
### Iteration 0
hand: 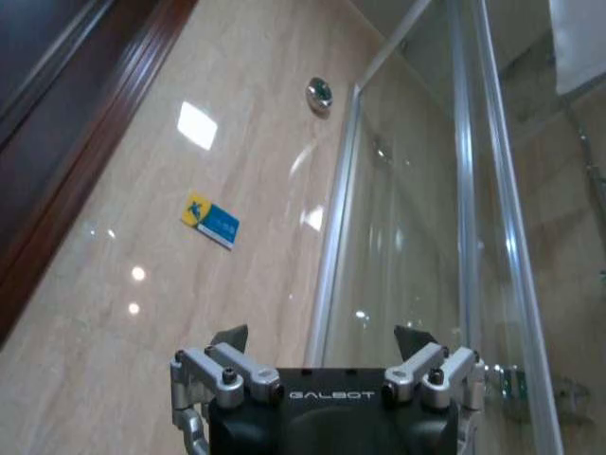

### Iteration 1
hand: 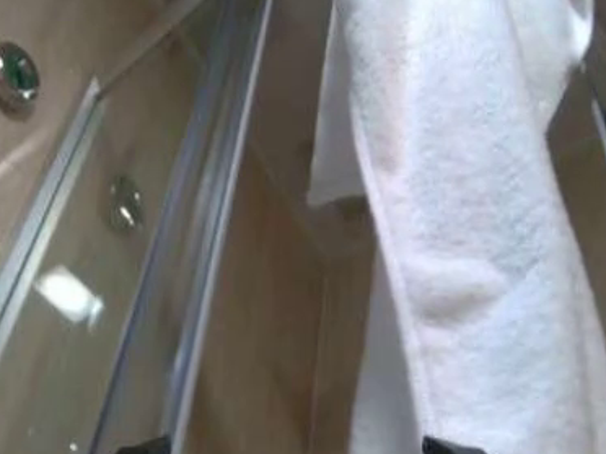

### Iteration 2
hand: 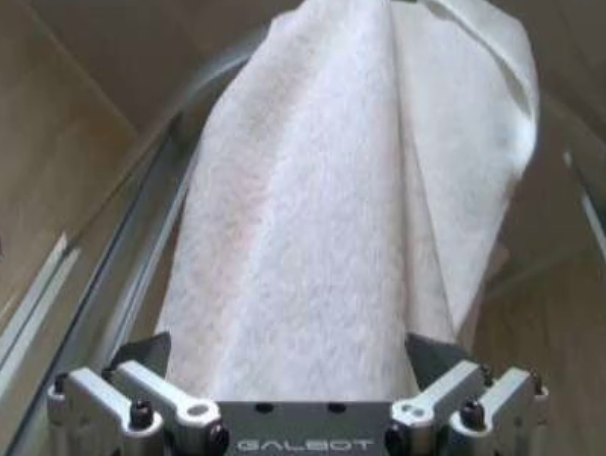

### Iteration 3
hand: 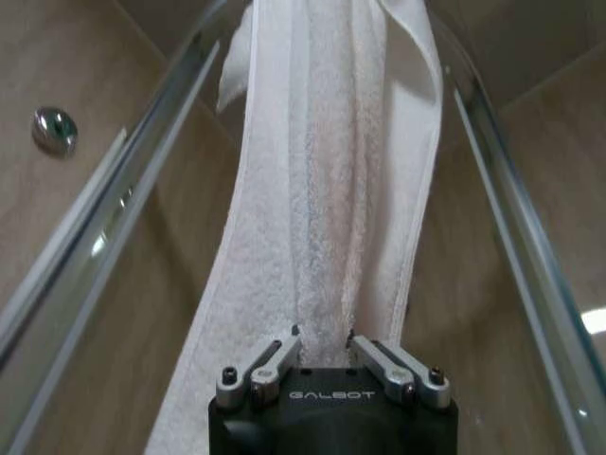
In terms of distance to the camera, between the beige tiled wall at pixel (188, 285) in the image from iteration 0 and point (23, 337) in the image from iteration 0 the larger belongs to the beige tiled wall at pixel (188, 285) in the image from iteration 0.
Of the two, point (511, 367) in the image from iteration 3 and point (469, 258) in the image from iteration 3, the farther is point (469, 258) in the image from iteration 3.
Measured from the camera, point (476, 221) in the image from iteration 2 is 41.1 cm away.
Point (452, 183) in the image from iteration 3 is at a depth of 112.8 cm.
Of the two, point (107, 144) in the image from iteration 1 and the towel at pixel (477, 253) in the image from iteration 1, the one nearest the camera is the towel at pixel (477, 253) in the image from iteration 1.
